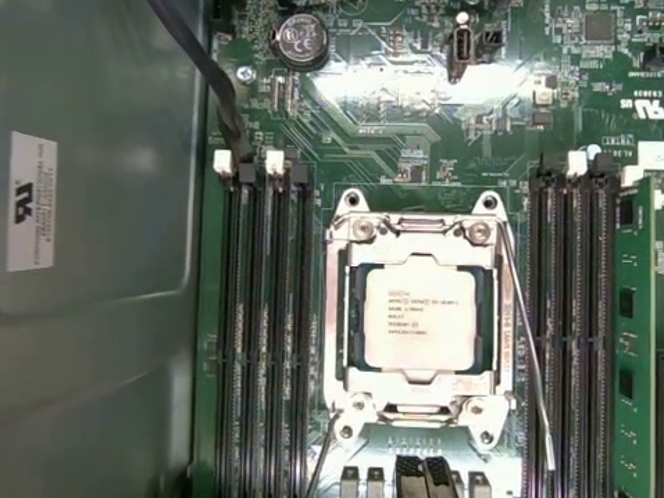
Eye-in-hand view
- Distance of the motherboard @ (396, 125) from the lens?
- Depth: 22.2 cm.
- Tell me the distance from the camera to point (227, 200).
- It's 21.9 cm away.
- Where along the depth axis is point (624, 7), counting from the camera?
- Looks like 21.8 cm.
- What's the distance to point (528, 217) from the camera position?
- It's about 21.9 cm away.
- I want to know how far point (270, 40) is from the camera.
- Around 22.0 cm.
- Please tell me the depth of point (282, 110) as seen from the camera.
- Depth: 22.3 cm.
- Report the depth value at point (539, 336).
- It's about 21.7 cm away.
- Give me the range from the camera to point (203, 260).
- Its depth is about 22.2 cm.
